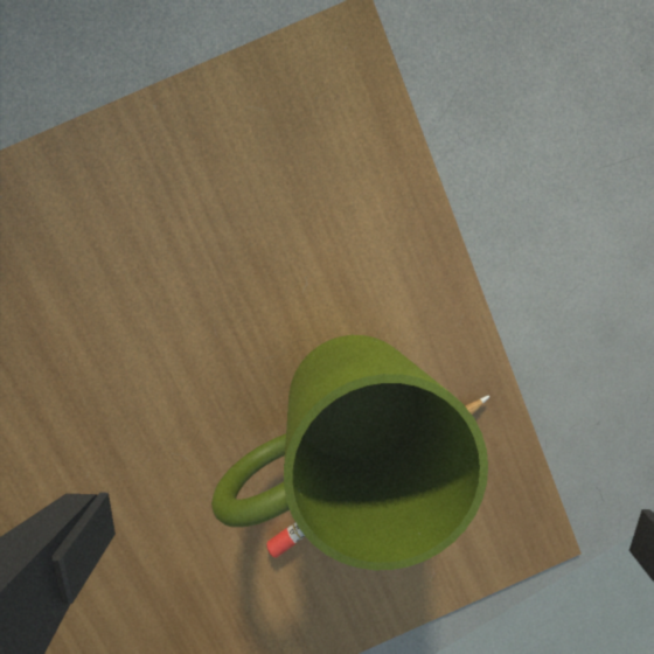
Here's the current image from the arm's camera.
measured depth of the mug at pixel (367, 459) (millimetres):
234
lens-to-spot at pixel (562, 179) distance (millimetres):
230
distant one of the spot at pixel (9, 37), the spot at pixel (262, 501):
spot at pixel (9, 37)
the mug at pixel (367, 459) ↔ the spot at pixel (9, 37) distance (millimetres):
268
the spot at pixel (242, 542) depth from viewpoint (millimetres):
242
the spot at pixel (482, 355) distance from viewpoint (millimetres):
237
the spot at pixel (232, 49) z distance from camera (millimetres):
209
